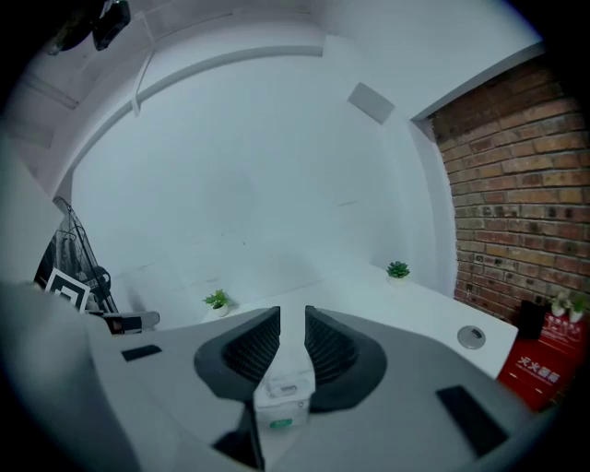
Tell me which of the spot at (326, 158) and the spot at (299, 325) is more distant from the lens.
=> Given the spot at (326, 158) and the spot at (299, 325), the farther one from the lens is the spot at (326, 158).
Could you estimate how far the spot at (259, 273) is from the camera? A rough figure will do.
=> From the lens, the spot at (259, 273) is about 55 cm away.
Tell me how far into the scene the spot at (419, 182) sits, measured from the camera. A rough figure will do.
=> Looking through the camera, the spot at (419, 182) is about 49 cm away.
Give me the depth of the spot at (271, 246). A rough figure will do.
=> The spot at (271, 246) lies at roughly 55 cm from the camera.
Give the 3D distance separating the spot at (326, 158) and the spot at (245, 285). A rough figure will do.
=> In the real scene, the spot at (326, 158) and the spot at (245, 285) are separated by 64 cm, point to point.
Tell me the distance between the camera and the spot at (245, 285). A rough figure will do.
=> From where the picture was taken, the spot at (245, 285) is about 55 cm away.
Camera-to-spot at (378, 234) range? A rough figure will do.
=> Measured from the camera, the spot at (378, 234) is 61 cm away.
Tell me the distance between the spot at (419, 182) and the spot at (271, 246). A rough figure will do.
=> Measured in 3D, the distance from the spot at (419, 182) to the spot at (271, 246) is 73 cm.
